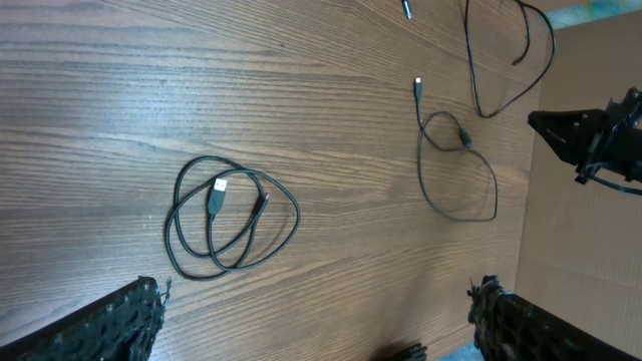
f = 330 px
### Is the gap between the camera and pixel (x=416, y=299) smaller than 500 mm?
no

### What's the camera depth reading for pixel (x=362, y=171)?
513 mm

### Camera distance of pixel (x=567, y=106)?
800 mm

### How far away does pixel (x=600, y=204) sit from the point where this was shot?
743 mm

